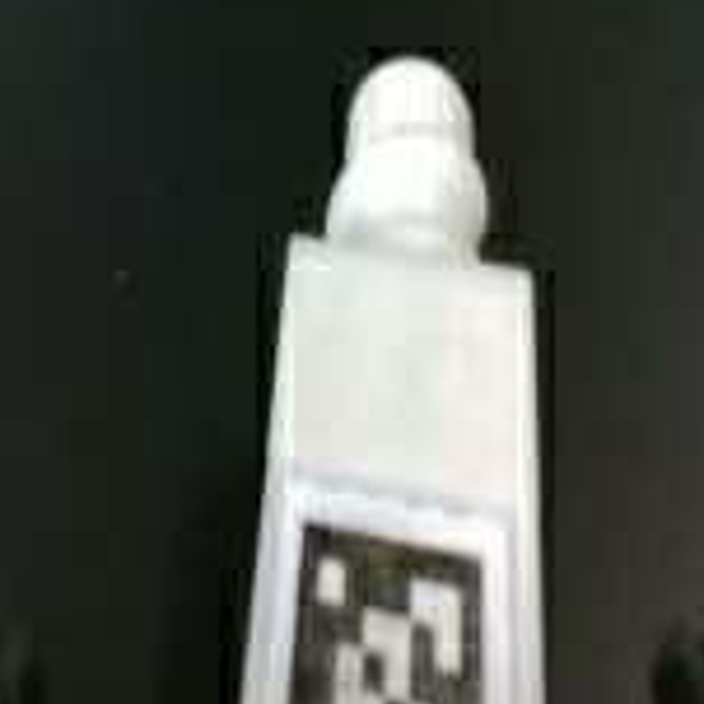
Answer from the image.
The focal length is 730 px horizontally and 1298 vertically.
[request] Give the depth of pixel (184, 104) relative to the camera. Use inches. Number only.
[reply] 5.7
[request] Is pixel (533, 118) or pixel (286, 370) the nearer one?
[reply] pixel (286, 370)
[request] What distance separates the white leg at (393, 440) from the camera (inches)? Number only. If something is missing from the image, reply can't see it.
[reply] 3.4
